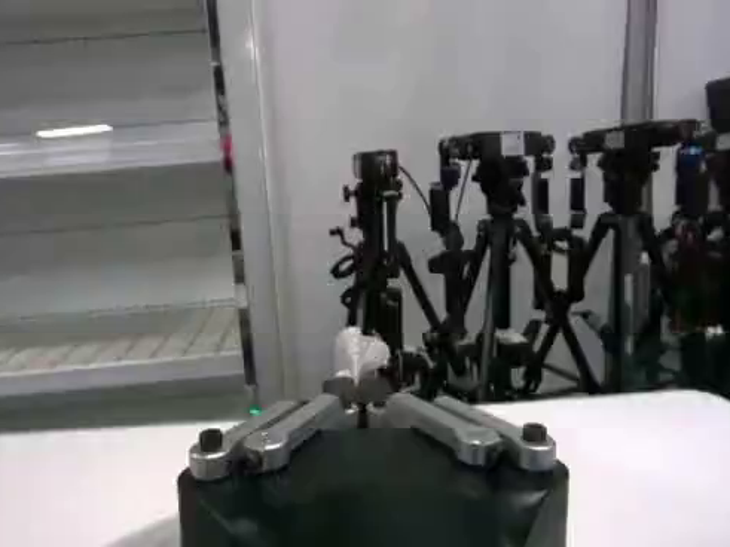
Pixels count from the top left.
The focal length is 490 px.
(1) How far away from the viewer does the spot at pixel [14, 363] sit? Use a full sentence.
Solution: The distance from the camera to the spot at pixel [14, 363] comes out to 86.9 centimetres.
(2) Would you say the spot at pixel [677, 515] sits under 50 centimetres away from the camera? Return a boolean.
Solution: true
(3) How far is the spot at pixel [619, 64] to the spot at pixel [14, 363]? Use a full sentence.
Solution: The Euclidean distance from the spot at pixel [619, 64] to the spot at pixel [14, 363] measures 170.3 centimetres.
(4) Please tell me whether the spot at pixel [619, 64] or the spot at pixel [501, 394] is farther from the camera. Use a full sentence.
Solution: Between the spot at pixel [619, 64] and the spot at pixel [501, 394], the more distant from the lens is the spot at pixel [619, 64].
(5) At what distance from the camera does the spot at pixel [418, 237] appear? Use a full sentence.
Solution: Seen from the camera, the spot at pixel [418, 237] lies at a depth of 140.2 centimetres.
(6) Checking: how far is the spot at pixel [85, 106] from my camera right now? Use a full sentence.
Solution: In this image, the depth of the spot at pixel [85, 106] is roughly 114.4 centimetres.
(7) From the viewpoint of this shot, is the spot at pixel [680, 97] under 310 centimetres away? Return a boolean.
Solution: true
